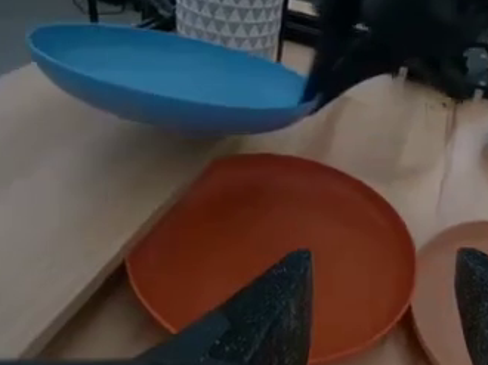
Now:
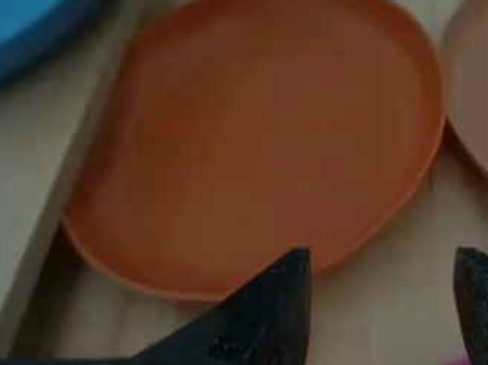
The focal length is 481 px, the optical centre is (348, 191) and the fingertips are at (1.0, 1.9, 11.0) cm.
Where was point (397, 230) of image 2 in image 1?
[353, 364]
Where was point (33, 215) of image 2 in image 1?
[116, 243]
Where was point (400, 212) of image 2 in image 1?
[363, 350]
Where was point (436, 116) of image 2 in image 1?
[405, 297]
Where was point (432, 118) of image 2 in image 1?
[401, 298]
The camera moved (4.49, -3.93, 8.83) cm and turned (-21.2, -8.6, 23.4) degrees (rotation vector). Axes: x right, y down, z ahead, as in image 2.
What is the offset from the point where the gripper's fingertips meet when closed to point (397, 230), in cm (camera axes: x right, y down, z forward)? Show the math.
Match in image 1: (353, 364)
Lens distortion: small
With the camera's turn undone = (353, 364) rotated by (21.2, 8.6, -23.4) degrees = (453, 155)
Parallax in y = 155 - 230 = -75 px
Pixels from centre = 155 - 191 = -36 px
Depth = (focal length * move down - pixels from centre * move ahead) / parallax = (481 * (-3.93) - (-36) * 8.83) / (-75) = (-1890.33 - (-317.88)) / (-75) = -1572.45 / (-75) = 21.0 cm
Right of the camera = (x - centre x) * depth / focal length = (397 - 348) * 21.0 / 481 = 2.1 cm
Down from the camera = (y - centre y) * depth / focal length = (230 - 191) * 21.0 / 481 = 1.7 cm
Offset = (right, down, depth) - fingertips = (2.1, 1.7, 21.0) - (1.0, 1.9, 11.0) = (1.1, -0.2, 10.0) cm
Between the fingers? no
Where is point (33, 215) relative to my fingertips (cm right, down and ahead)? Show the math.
Match in image 1: (116, 243)
Lens distortion: small
With the camera's turn undone = (116, 243) rotated by (21.2, 8.6, -23.4) degrees = (201, 139)
Parallax in x = 201 - 33 = 168 px
Pixels from centre = 201 - 348 = -147 px
Depth = (focal length * move right - pixels from centre * move ahead) / parallax = (481 * 4.49 - (-147) * 8.83) / 168 = (2159.69 - (-1298.01)) / 168 = 3457.7 / 168 = 20.6 cm
Right of the camera: about -13.7 cm
Down from the camera: about 1.0 cm
Offset = (right, down, depth) - fingertips = (-13.7, 1.0, 20.6) - (1.0, 1.9, 11.0) = (-14.7, -0.9, 9.6) cm
Between the fingers? no
